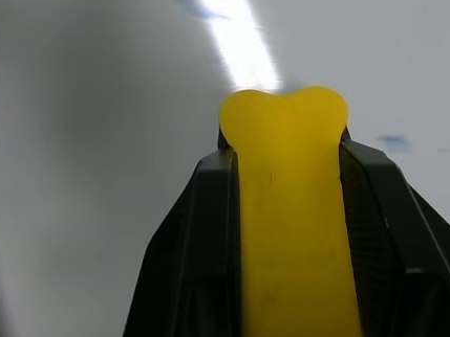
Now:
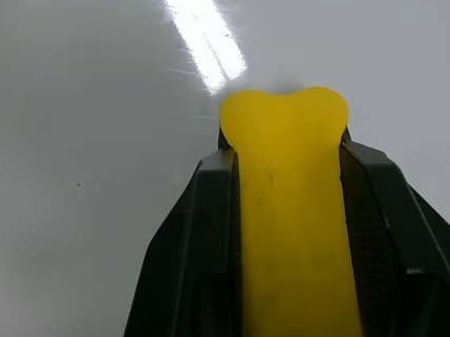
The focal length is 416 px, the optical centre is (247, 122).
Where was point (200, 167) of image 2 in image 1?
on the gripper
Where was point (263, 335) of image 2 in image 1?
moved
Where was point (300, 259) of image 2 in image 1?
moved
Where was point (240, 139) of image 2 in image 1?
moved
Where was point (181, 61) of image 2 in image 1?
hidden
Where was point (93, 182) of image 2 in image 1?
hidden
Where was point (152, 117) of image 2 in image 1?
hidden
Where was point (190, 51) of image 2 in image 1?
hidden
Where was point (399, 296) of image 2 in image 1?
on the gripper
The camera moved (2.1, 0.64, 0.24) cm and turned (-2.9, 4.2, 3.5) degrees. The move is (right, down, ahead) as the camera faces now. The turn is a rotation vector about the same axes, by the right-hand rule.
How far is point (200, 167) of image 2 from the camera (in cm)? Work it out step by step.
Match in image 1: it moves with the camera, so can't triangulate
Depth by eye: about 8.4 cm
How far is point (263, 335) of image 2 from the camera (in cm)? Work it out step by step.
Match in image 1: it moved, so can't triangulate
Depth by eye: about 7.2 cm
